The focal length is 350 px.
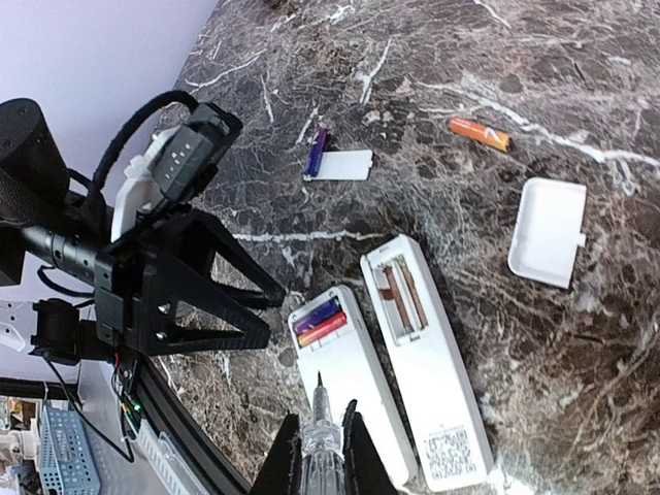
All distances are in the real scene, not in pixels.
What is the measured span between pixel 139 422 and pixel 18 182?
15.45 inches

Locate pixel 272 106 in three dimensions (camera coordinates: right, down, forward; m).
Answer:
(-0.050, -0.150, 0.353)

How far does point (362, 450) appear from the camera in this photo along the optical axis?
7.1 cm

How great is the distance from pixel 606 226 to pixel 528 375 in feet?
0.30

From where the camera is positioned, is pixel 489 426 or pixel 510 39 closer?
pixel 489 426

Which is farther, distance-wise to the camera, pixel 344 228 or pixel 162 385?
pixel 162 385

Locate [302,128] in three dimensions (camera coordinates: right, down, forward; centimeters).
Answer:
(-1.6, -11.1, 31.4)

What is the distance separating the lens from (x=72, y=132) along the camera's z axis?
507mm

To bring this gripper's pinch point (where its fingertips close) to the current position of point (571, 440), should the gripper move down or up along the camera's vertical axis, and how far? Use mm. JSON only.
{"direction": "down", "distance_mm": 49}

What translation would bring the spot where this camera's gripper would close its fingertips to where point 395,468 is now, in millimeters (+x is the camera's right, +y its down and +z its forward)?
(43, 75, 81)

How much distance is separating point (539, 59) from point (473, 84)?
0.05 metres

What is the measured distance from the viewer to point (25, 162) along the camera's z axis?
13.7 cm

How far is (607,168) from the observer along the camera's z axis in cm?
14.9

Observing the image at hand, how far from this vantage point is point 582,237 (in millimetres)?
152

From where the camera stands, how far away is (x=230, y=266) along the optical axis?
1.103 feet

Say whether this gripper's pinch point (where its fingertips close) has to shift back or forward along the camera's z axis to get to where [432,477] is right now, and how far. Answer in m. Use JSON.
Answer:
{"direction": "forward", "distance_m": 0.063}

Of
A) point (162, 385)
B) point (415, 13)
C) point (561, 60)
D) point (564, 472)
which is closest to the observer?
point (564, 472)

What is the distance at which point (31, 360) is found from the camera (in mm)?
542

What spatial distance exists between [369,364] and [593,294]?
0.14 m

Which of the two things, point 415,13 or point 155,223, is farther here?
point 415,13

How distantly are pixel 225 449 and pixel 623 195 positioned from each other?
366 mm

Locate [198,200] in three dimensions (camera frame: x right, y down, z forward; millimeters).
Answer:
(-146, -57, 405)

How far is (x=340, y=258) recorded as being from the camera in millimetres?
255

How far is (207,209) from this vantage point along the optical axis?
0.39 metres

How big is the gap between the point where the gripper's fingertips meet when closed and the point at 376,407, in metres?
0.11

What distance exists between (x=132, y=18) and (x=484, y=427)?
0.79m

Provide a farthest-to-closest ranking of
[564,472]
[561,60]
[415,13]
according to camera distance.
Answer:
[415,13] > [561,60] > [564,472]
